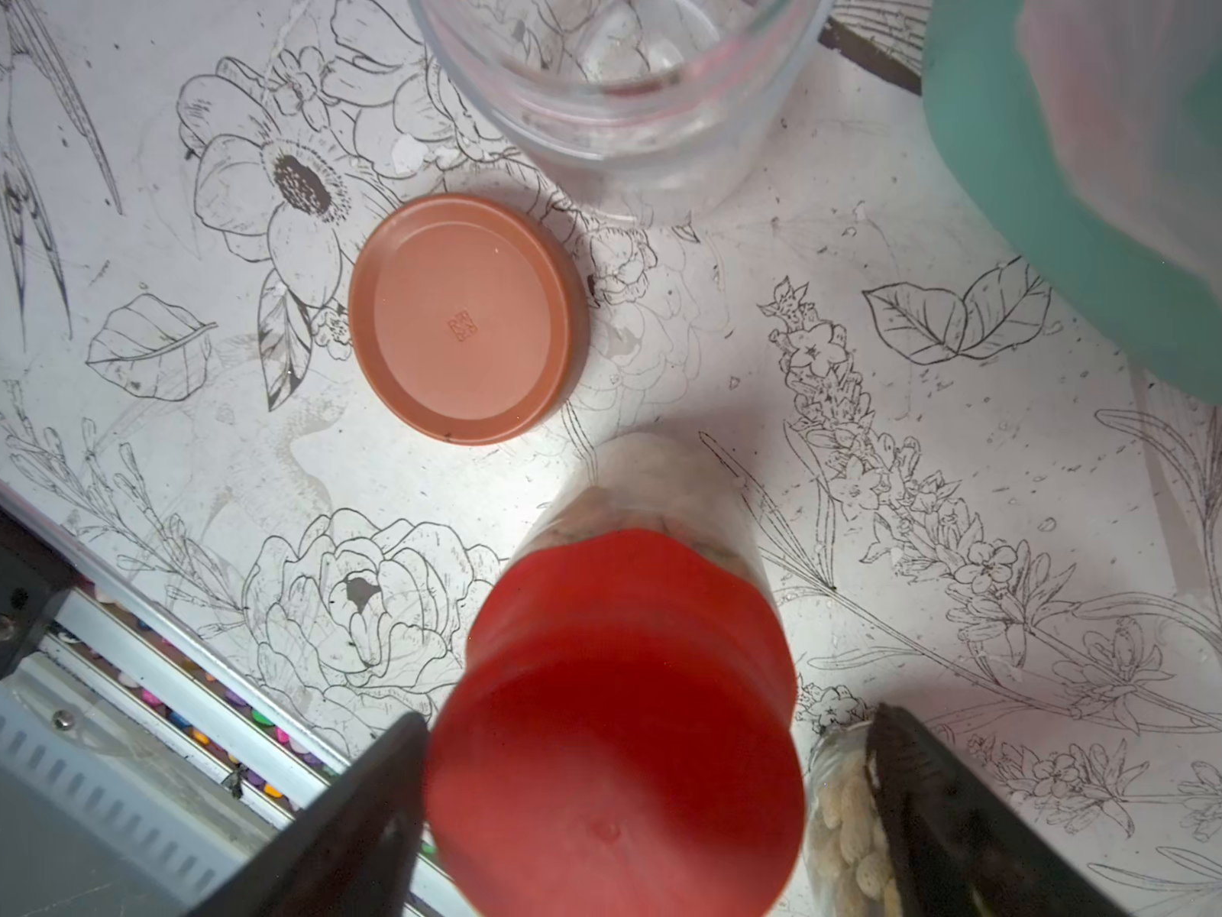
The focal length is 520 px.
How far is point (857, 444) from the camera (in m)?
0.199
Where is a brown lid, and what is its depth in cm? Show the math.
Pixel: (467, 303)
Endpoints: (355, 265), (577, 376)
Size in the image = sqrt((577 - 355)**2 + (376 - 265)**2) = 248 px
Real size ~ 8.3 cm
Distance = focal length * real size / size in the image = 520 * 8.3 / 248 = 17.4 cm
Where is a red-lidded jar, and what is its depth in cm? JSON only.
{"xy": [615, 794], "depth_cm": 7.9}
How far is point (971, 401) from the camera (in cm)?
19.3
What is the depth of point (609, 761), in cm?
7.8
